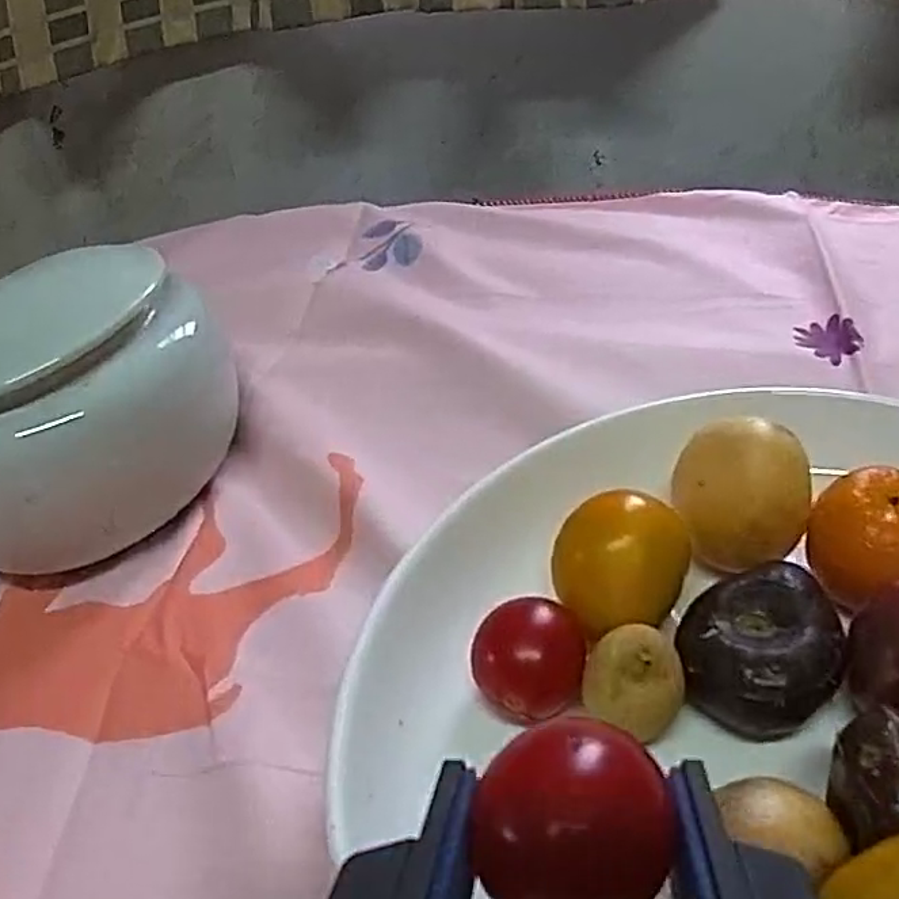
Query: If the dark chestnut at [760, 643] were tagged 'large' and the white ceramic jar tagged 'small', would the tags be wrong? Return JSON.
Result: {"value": "yes"}
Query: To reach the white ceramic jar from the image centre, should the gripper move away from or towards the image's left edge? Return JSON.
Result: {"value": "towards"}
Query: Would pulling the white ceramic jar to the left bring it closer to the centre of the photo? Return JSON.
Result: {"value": "no"}
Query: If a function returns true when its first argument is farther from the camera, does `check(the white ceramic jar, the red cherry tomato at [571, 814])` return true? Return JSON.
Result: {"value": "yes"}
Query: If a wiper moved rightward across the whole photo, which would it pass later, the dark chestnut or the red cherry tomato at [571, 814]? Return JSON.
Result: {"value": "the dark chestnut"}
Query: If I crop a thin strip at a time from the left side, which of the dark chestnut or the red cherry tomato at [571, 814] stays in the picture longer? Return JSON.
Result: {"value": "the dark chestnut"}
